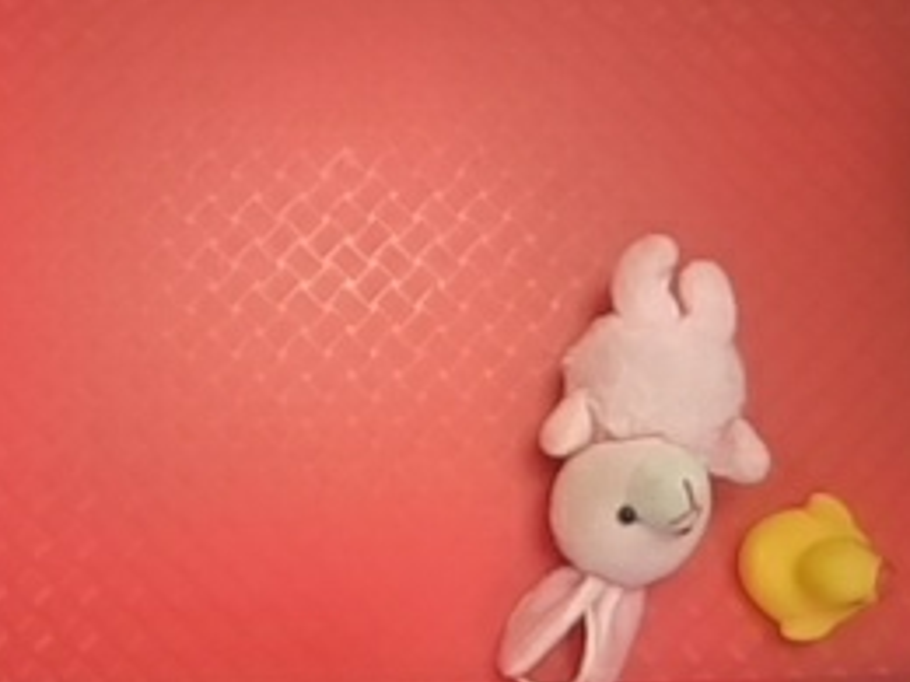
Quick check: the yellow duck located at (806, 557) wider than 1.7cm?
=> yes
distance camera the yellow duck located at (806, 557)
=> The camera is 294mm from the yellow duck located at (806, 557).
